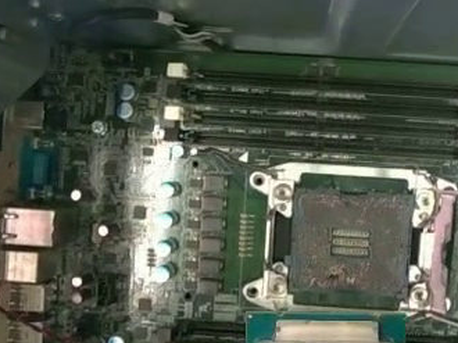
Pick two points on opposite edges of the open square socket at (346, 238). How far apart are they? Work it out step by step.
Actual span ≈ 8.9 cm
Opposite edges: (265, 234), (447, 244)
Span in the image = √((447 - 265)² + (244 - 234)²) = 182 px
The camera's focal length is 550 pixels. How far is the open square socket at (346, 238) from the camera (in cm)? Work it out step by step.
Depth = focal length × actual span / span in the image = 550 × 8.9 / 182 = 26.9 cm
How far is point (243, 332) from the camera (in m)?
0.273
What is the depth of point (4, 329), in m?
0.259
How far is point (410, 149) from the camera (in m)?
0.273
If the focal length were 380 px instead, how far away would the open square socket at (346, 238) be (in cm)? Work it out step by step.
Depth = focal length × actual span / span in the image = 380 × 8.9 / 182 = 18.6 cm
